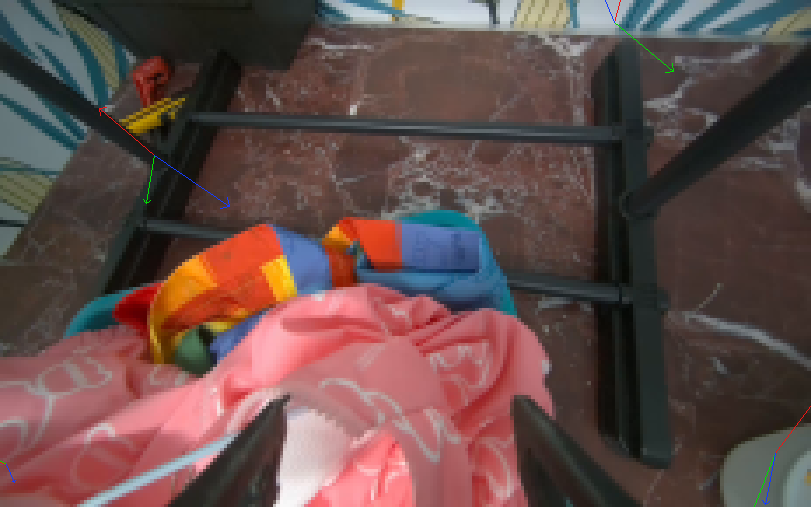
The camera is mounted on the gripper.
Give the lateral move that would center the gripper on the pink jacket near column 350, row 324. Left: 1.0 inches
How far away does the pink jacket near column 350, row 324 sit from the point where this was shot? About 5.6 inches
